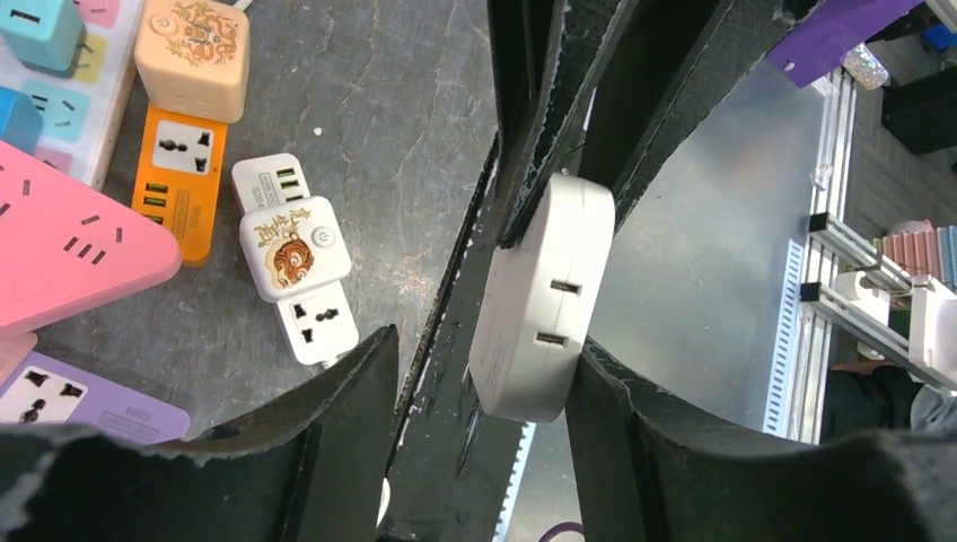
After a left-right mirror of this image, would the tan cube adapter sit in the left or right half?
right

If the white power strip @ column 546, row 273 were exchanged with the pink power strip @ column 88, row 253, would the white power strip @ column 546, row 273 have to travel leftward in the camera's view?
yes

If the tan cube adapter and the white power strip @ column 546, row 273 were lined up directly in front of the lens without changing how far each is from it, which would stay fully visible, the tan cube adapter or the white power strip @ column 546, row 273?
the white power strip

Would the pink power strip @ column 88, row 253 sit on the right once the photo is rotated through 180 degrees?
yes

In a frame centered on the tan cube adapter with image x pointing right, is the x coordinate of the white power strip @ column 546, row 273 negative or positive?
positive

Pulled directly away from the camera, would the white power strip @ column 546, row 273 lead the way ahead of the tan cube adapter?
no

